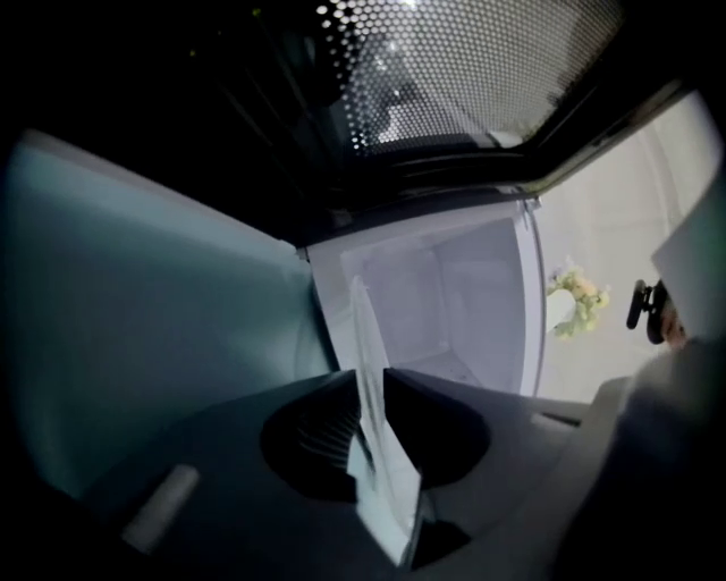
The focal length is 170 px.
**Which of pixel (395, 213) and pixel (427, 159) is at the greater distance from the camera?**
pixel (395, 213)

**Distance of pixel (395, 213) relative to pixel (427, 159), in millimetres?**
45 mm

**How far off is pixel (293, 337) from whoever took this picture, in millimetres?**
120 mm

**Straight-line distance, pixel (352, 299) to pixel (293, 337), in millimetres?**
63 mm

**Pixel (383, 331) and pixel (267, 310): which one is nearer to the camera?**
pixel (267, 310)

**I want to know how far pixel (352, 299) is from the camera. (in millimetres)**
159 mm

